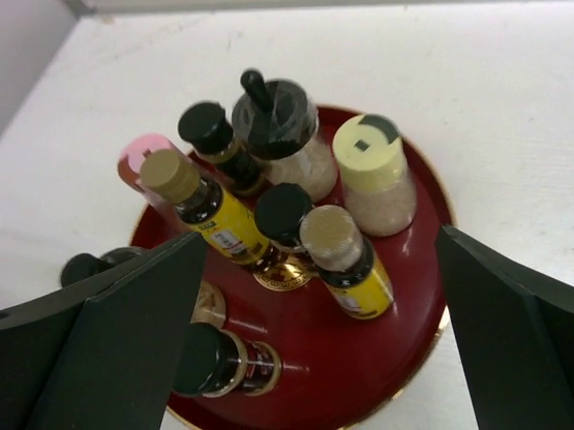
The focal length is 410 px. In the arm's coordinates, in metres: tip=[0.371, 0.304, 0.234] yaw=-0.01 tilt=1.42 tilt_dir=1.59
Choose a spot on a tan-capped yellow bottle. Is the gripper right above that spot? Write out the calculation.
Tan-capped yellow bottle: pixel (350, 270)
Where the gripper would land: (387, 341)
Error right in the picture: about -0.005 m
Error up in the picture: about 0.018 m
Picture right, in the arm's axes = (cos(yaw), sin(yaw)) = (cos(-0.01), sin(-0.01)) = (1.000, -0.010)
Picture up, in the arm's axes = (-sin(yaw), cos(yaw)) = (0.010, 1.000)
Move = error right * picture right + error up * picture up = -0.005 * (1.000, -0.010) + 0.018 * (0.010, 1.000) = (-0.005, 0.018) m
Goal = tip + move = (0.371, 0.304) + (-0.005, 0.018) = (0.366, 0.322) m
Length of the move = sqrt((-0.005)^2 + 0.018^2) = 0.019 m
Lined up (within 0.02 m)? 0.019 < 0.02, so yes
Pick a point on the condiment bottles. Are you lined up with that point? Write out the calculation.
Condiment bottles: pixel (282, 214)
Where the gripper would land: (387, 341)
Error right in the picture: about -0.051 m
Error up in the picture: about 0.064 m
Picture right, in the arm's axes = (cos(yaw), sin(yaw)) = (cos(-0.01), sin(-0.01)) = (1.000, -0.010)
Picture up, in the arm's axes = (-sin(yaw), cos(yaw)) = (0.010, 1.000)
Move = error right * picture right + error up * picture up = -0.051 * (1.000, -0.010) + 0.064 * (0.010, 1.000) = (-0.050, 0.065) m
Goal = tip + move = (0.371, 0.304) + (-0.050, 0.065) = (0.321, 0.369) m
Length of the move = sqrt((-0.050)^2 + 0.065^2) = 0.082 m
Lined up (within 0.02 m)? 0.082 >= 0.02, so no
